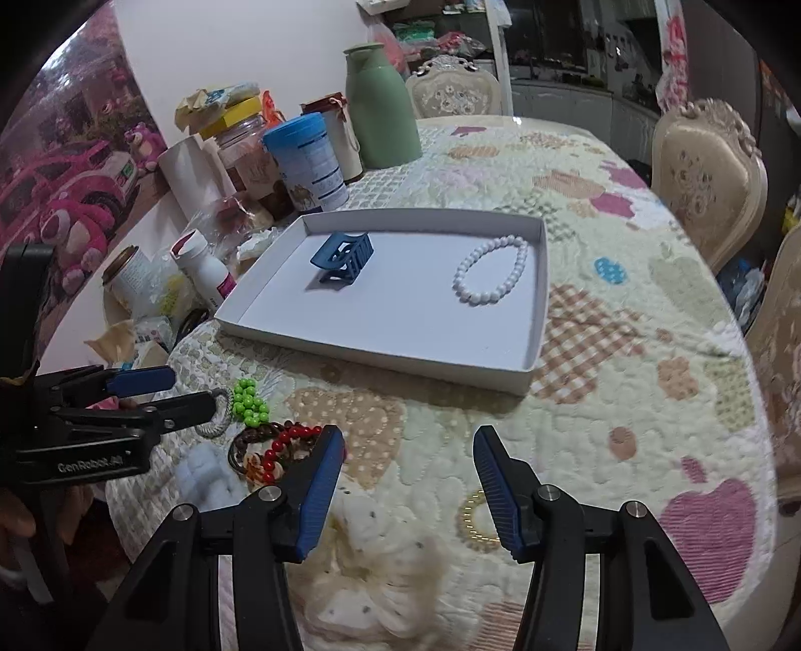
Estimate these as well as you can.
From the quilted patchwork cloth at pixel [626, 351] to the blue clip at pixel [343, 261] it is 29.3cm.
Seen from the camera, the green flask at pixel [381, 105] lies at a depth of 44.4cm.
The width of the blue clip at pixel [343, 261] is 7.4cm.
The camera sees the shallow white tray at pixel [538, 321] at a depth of 23.1cm.
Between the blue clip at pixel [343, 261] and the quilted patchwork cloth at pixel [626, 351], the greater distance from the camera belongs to the blue clip.
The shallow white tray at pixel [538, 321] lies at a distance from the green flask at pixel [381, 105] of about 51.6cm.
